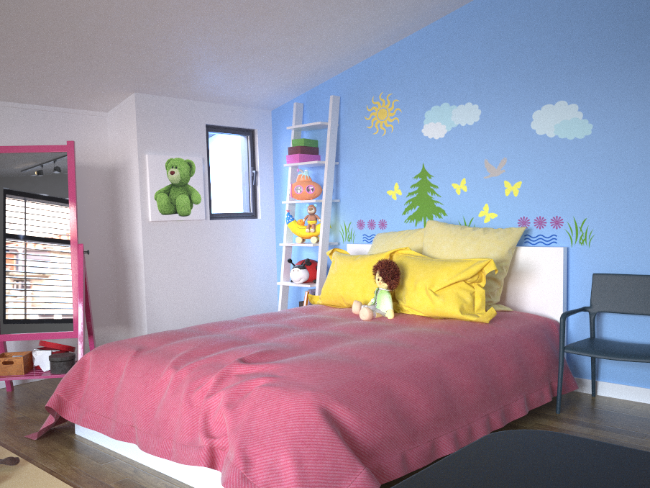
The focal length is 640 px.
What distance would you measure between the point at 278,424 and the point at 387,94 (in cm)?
283

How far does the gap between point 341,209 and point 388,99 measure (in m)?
0.85

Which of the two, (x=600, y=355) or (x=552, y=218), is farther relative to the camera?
(x=552, y=218)

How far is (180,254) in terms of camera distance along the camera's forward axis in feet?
14.6

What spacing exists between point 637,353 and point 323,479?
1.83m

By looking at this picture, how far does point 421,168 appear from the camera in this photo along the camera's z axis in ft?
13.6

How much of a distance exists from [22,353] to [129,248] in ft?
3.26

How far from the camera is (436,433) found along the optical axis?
2.40 metres

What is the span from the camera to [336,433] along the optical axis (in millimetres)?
2025

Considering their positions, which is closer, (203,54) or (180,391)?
(180,391)

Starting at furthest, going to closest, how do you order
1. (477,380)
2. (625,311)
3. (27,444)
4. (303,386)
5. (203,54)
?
(203,54)
(625,311)
(27,444)
(477,380)
(303,386)

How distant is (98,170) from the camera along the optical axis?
4.39 metres

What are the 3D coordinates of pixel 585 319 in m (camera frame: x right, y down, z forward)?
(1.43, 0.41, 3.48)

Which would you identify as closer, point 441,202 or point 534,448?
point 534,448

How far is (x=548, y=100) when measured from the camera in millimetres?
3570

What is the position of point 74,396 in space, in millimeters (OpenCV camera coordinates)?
(-1133, 691, 2845)

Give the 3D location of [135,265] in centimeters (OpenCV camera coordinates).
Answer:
(-129, 15, 431)

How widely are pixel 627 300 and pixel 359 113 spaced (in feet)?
7.07

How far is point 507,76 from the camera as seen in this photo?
12.2 ft

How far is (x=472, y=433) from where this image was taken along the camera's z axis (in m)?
2.57

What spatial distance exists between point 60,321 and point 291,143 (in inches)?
81.4

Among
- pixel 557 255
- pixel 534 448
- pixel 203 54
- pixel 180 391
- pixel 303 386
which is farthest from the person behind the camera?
pixel 203 54

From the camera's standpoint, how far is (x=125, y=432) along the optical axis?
256cm
